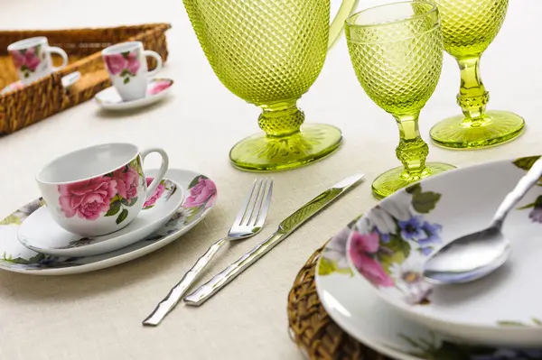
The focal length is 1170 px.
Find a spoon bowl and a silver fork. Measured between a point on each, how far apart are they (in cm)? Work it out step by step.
Spoon bowl: at (468, 257), depth ≈ 80.9 cm
Silver fork: at (237, 231), depth ≈ 102.4 cm
Offset in the image plane ≈ 16.6 cm
Depth offset = 102.4 − 80.9 = 21.5 cm
Straight-line distance = √(offset in the image plane² + depth offset²) = √(16.6² + 21.5²) = 27.2 cm
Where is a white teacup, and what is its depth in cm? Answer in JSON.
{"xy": [98, 187], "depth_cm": 101.4}
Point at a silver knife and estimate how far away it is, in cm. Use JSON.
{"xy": [271, 241], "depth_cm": 98.9}
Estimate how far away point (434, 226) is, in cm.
85.9
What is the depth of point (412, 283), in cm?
80.1
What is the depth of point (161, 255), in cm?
101.8
